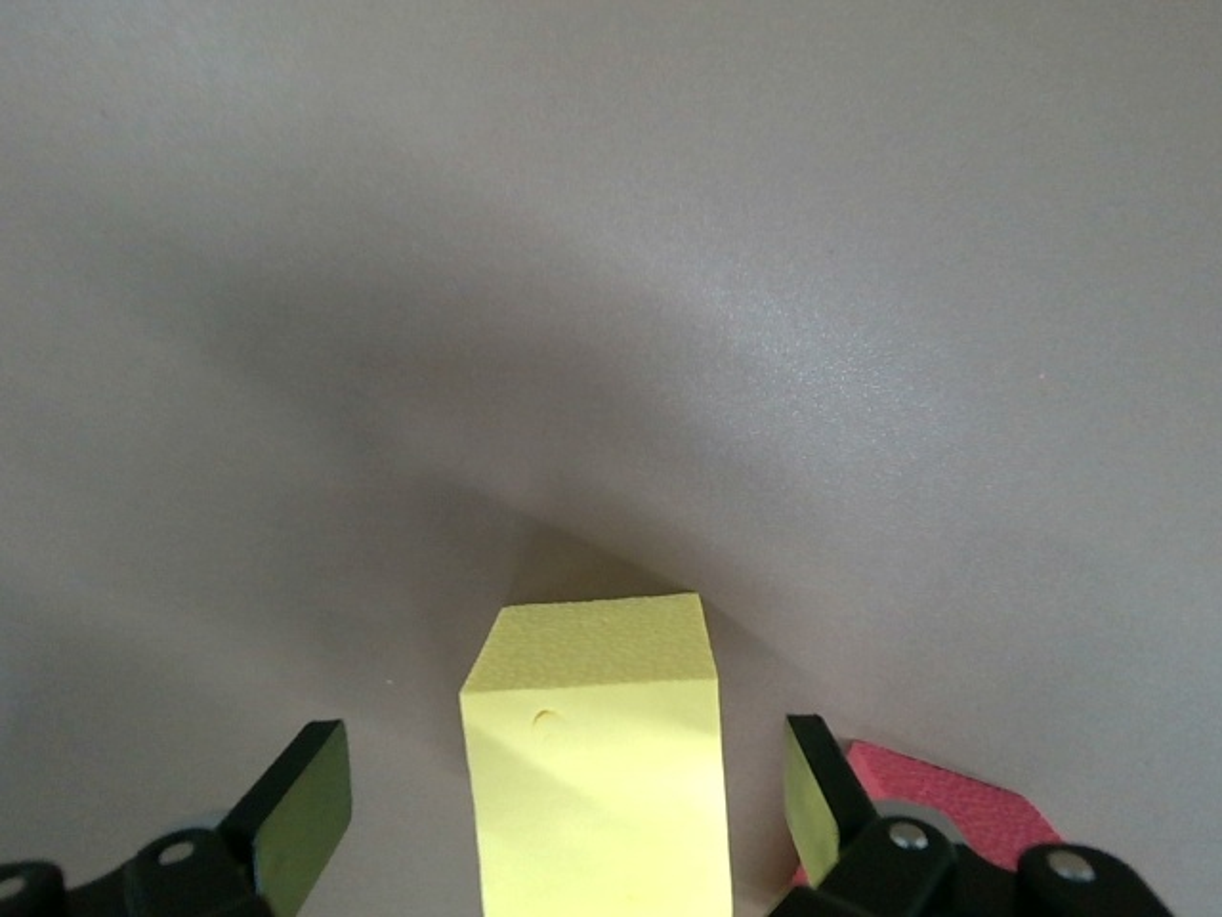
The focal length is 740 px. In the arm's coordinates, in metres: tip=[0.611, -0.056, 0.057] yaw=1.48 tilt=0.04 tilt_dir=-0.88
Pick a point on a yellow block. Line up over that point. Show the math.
Yellow block: at (594, 757)
Going straight down, the gripper lands at: (567, 728)
Gap right in the picture ≈ 0.007 m
Gap up in the picture ≈ -0.006 m
Picture right, in the arm's axes = (cos(yaw), sin(yaw)) = (cos(1.48), sin(1.48)) = (0.091, 0.996)
Picture up, in the arm's axes = (-sin(yaw), cos(yaw)) = (-0.996, 0.091)
Move = gap right × picture right + gap up × picture up = 0.007 × (0.091, 0.996) + (-0.006) × (-0.996, 0.091) = (0.007, 0.006) m
Goal = tip + move = (0.611, -0.056) + (0.007, 0.006) = (0.618, -0.050) m
Length of the move = √(0.007² + 0.006²) = 0.009 m
Lined up to begin with (within 0.02 m)? 0.009 < 0.02, so yes
